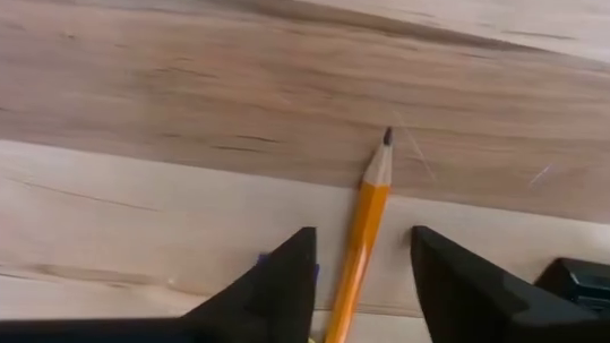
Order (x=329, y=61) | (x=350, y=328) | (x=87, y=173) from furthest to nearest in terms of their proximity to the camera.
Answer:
(x=350, y=328) → (x=87, y=173) → (x=329, y=61)

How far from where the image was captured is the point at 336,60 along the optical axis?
84mm

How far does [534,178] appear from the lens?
0.097 meters

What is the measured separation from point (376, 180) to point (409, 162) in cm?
1.0

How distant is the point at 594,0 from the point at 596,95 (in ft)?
0.076

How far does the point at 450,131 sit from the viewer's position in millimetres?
92

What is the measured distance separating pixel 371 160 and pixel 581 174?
5.9cm

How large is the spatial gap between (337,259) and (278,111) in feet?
0.178

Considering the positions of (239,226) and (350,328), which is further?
(350,328)

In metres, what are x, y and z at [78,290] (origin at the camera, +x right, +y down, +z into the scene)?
(-0.080, 0.042, 0.134)

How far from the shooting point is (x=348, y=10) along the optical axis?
0.256 feet

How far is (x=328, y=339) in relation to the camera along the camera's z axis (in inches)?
5.21

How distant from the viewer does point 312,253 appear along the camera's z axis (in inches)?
3.60

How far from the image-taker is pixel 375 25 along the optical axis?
0.260 feet

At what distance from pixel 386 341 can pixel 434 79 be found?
106 millimetres

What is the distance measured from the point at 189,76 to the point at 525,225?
0.105 metres

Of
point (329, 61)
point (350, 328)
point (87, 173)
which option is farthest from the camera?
point (350, 328)

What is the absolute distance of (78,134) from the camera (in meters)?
0.099

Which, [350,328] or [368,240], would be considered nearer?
[368,240]

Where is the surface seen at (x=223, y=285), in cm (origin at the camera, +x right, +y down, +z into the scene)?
(-2.8, 4.0, 12.8)

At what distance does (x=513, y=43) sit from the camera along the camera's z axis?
0.079 meters

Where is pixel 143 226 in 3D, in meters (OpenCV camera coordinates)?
(-0.049, 0.017, 0.115)

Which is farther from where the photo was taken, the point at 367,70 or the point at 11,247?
the point at 11,247
